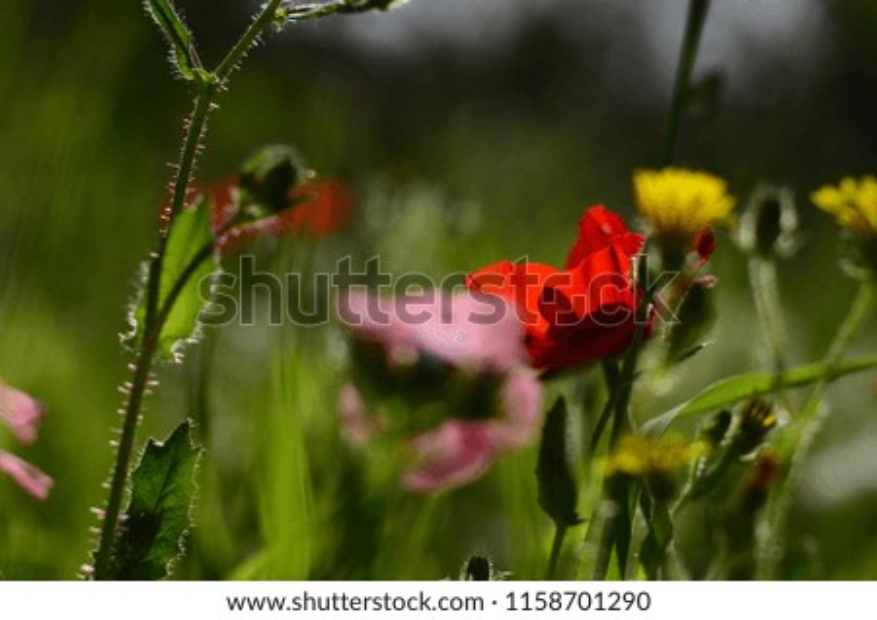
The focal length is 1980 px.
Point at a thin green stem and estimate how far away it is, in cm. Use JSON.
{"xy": [149, 344], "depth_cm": 41.4}
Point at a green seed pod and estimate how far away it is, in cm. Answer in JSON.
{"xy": [271, 176], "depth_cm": 41.5}
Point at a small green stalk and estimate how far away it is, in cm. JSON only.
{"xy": [620, 427], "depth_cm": 47.9}
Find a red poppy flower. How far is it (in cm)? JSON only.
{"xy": [573, 295], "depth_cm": 49.8}
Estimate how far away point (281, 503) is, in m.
0.529
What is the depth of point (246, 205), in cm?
41.8
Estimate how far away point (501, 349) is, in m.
0.605
